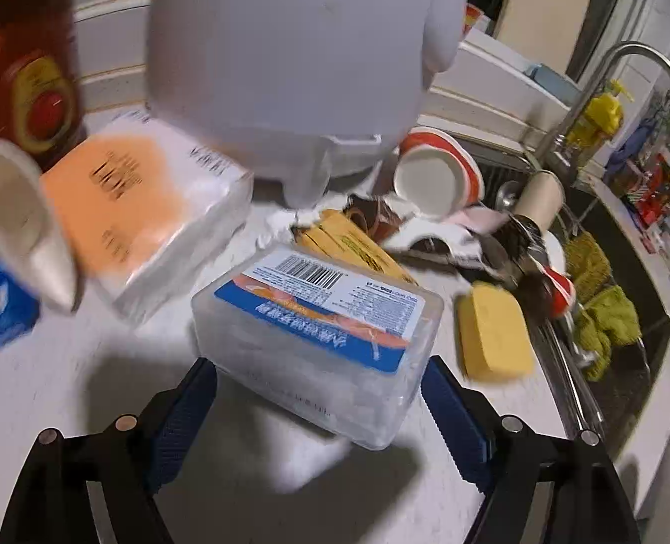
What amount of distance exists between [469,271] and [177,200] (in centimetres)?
19.8

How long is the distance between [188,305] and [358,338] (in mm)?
96

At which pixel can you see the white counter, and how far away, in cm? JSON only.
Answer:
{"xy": [299, 518], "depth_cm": 10.0}

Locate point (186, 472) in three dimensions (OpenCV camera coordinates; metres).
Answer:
(-0.063, 0.085, 0.099)

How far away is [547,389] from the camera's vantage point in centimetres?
17.2

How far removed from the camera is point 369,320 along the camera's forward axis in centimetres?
10.7

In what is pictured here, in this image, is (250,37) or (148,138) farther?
(148,138)

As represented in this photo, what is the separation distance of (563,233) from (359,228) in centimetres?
39.1

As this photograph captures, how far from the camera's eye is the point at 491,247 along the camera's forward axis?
0.667ft

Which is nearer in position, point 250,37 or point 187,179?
point 250,37

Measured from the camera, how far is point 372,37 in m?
0.114

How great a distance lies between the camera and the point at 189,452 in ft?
0.345

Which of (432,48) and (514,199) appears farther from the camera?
(514,199)

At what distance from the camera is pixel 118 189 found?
12.1cm

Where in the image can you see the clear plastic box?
(319, 338)

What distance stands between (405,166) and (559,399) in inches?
8.23

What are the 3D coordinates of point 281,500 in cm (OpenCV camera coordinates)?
(-2.2, 9.7, 10.3)

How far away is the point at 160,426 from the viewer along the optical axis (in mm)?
66

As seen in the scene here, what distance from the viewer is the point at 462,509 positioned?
0.114 meters
